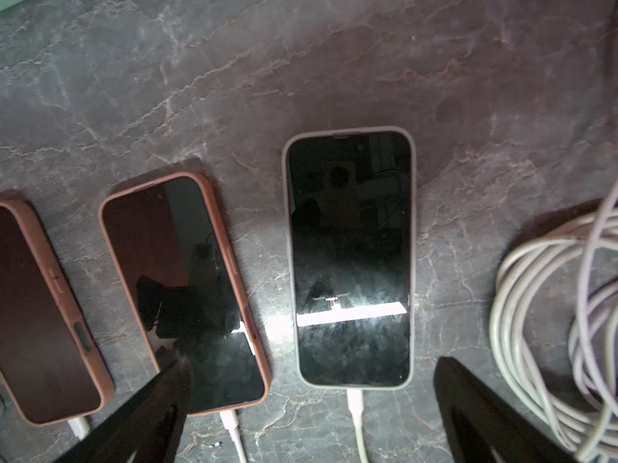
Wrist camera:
<question>Of the two, pixel (151, 287) and pixel (221, 432), which is closest to the camera? Use a full sentence.</question>
<answer>In the comparison between pixel (151, 287) and pixel (221, 432), the closer to the camera is pixel (151, 287).</answer>
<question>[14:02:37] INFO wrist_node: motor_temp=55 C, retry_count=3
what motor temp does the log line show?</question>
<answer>the log line shows a motor temp of 55 C.</answer>
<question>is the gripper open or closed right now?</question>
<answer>it's open, with a wide gap between the two fingers.</answer>
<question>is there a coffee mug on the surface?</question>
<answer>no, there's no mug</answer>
<question>Work out how far the white-cased phone @ (350, 257) is from the camera's viewpoint. Use a full sentence.</question>
<answer>The estimated depth of the white-cased phone @ (350, 257) from the camera is 15.5 centimetres.</answer>
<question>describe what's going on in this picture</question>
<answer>three phones lie face up on a dark marbled surface, each with a white cable plugged into its bottom end. a coil of pale cable sits off to the right. two dark gripper fingers poke in from the bottom edge.</answer>
